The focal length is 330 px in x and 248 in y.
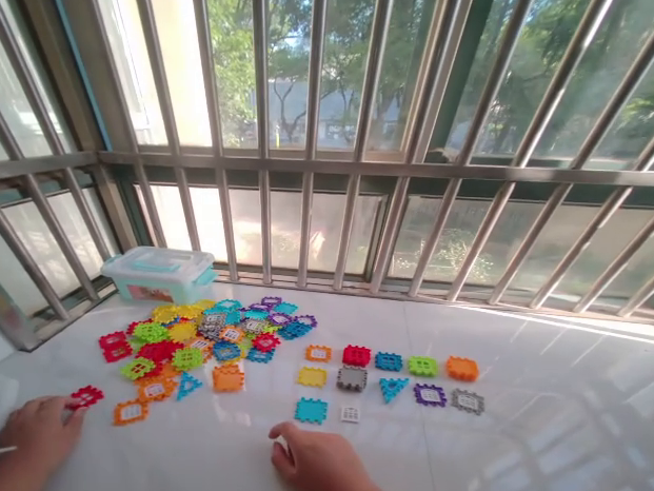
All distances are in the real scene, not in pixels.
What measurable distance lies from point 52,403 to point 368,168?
78.6 centimetres

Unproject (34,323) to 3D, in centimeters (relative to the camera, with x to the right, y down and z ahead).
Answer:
(-65.9, 22.6, 63.7)

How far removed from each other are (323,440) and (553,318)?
788mm

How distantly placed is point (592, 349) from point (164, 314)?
45.10 inches

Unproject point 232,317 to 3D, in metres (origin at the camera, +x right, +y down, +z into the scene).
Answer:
(-0.224, 0.221, 0.721)

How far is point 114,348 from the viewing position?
59.8 centimetres

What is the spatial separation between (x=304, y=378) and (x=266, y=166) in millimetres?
581

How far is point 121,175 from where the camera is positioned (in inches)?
33.15

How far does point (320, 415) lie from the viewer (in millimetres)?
489

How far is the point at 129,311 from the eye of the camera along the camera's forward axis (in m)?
0.73

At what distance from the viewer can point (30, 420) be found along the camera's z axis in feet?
1.23

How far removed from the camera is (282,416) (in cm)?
47.4

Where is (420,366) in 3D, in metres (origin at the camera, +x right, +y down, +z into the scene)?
(0.182, 0.313, 0.622)

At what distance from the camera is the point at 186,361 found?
22.72 inches

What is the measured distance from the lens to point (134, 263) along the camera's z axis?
2.579 ft

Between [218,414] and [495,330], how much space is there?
79.5 cm

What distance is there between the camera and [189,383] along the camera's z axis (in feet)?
1.73
